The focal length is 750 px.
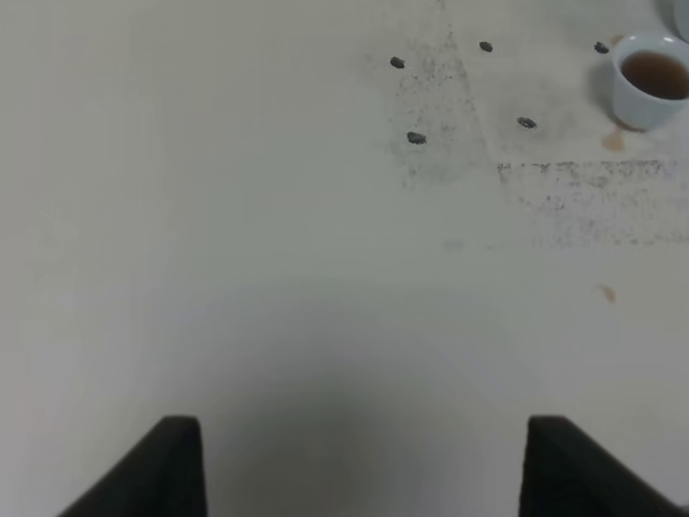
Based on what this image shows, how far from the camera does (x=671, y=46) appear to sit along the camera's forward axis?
17.08 inches

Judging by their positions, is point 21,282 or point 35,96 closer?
point 21,282

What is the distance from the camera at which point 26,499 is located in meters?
0.30

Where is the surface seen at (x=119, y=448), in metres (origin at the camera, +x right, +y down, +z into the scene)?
(-0.094, 0.079, 0.317)

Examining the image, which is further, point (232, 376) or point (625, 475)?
point (232, 376)

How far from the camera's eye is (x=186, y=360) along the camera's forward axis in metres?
0.34

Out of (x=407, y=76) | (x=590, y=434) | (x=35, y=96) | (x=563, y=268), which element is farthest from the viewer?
(x=407, y=76)

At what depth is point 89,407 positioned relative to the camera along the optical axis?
325 millimetres

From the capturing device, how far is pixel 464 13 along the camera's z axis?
0.49 metres

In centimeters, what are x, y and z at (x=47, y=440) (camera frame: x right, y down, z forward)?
(-12.3, 7.6, 31.5)

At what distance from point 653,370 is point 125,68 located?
0.33 m

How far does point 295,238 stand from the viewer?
1.258 feet

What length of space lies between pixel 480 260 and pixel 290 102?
145 millimetres

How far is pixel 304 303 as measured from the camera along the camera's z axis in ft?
1.19

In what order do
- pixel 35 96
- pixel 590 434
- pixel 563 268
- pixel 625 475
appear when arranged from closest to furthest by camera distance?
pixel 625 475 < pixel 590 434 < pixel 563 268 < pixel 35 96

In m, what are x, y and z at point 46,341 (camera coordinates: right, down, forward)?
(-0.133, 0.037, 0.340)

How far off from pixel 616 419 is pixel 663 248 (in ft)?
0.34

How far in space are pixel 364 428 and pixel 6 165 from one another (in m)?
0.23

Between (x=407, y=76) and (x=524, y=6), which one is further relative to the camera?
(x=524, y=6)

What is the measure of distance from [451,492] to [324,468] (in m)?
0.06

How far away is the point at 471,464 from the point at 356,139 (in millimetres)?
191

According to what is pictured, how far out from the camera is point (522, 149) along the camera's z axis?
428mm

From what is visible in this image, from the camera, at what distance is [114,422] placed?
323mm
